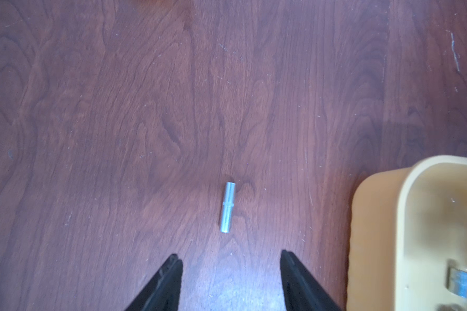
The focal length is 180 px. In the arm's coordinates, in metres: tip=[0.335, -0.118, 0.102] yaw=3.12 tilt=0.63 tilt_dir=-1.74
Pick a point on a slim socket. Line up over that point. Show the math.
Slim socket: at (228, 207)
Spot straight below the gripper: (225, 221)
Error right in the picture ≈ 0.004 m
Error up in the picture ≈ 0.013 m
Picture right, in the arm's axes = (cos(yaw), sin(yaw)) = (cos(3.12), sin(3.12)) = (-1.000, 0.022)
Picture up, in the arm's axes = (-sin(yaw), cos(yaw)) = (-0.022, -1.000)
Move = error right × picture right + error up × picture up = 0.004 × (-1.000, 0.022) + 0.013 × (-0.022, -1.000) = (-0.004, -0.013) m
New position = tip + move = (0.335, -0.118) + (-0.004, -0.013) = (0.331, -0.131) m
Length of the move = √((-0.004)² + (-0.013)²) = 0.014 m
Lined up to begin with (within 0.02 m)? 0.014 < 0.02, so yes
